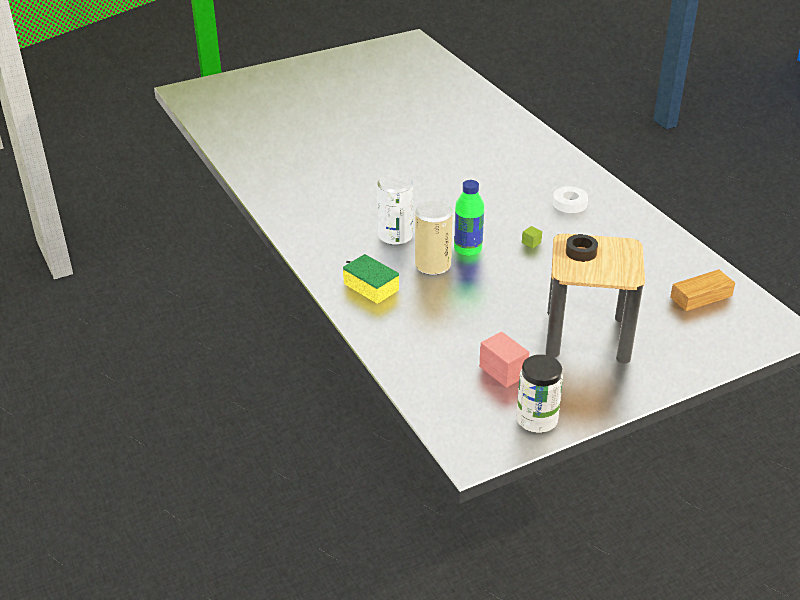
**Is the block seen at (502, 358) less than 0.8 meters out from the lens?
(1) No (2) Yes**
(1) No

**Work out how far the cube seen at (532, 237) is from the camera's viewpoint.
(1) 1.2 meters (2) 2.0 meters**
(2) 2.0 meters

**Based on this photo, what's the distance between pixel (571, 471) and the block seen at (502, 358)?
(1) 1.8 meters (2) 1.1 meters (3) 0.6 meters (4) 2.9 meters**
(2) 1.1 meters

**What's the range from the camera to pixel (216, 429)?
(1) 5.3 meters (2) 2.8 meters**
(2) 2.8 meters

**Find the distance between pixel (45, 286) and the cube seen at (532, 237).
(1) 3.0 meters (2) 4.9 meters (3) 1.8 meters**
(3) 1.8 meters

